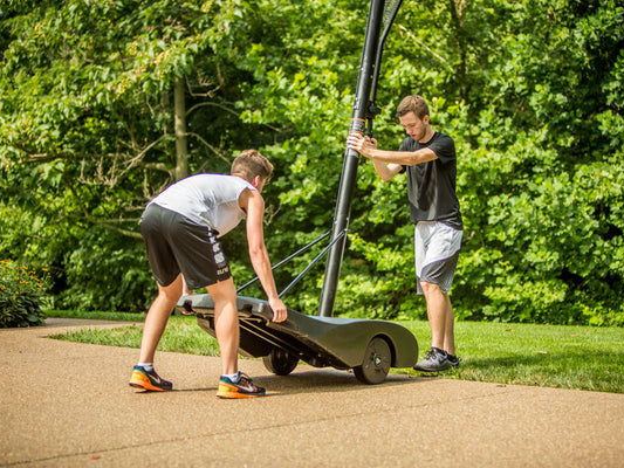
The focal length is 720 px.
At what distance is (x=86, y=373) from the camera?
4.77 metres

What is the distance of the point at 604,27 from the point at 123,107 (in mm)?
8815

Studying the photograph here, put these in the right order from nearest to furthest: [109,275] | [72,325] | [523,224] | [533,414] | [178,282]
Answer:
[533,414] < [178,282] < [72,325] < [523,224] < [109,275]

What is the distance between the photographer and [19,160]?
13358 mm

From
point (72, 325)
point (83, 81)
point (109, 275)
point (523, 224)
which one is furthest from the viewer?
point (109, 275)

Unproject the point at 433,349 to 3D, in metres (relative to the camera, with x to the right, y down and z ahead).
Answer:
(0.83, 0.79, 4.93)

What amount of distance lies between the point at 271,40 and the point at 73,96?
4.17 metres

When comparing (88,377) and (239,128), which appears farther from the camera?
(239,128)

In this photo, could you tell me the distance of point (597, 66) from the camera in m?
12.6

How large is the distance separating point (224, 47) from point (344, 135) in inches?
102

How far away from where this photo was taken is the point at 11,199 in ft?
48.0

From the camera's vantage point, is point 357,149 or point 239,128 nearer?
point 357,149

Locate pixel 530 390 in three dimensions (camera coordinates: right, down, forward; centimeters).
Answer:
(127, 91, 420)

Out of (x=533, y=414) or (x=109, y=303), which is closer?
(x=533, y=414)

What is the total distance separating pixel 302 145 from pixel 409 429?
1014cm

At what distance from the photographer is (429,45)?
48.9 ft

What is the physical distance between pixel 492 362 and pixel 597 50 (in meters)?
8.81

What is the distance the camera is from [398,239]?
45.3 ft

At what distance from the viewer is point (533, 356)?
587cm

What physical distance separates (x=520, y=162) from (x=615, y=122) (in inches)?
64.0

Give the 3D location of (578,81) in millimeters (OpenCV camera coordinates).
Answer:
(4695, -2687, 12664)

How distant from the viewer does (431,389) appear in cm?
431

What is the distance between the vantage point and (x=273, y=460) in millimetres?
2727
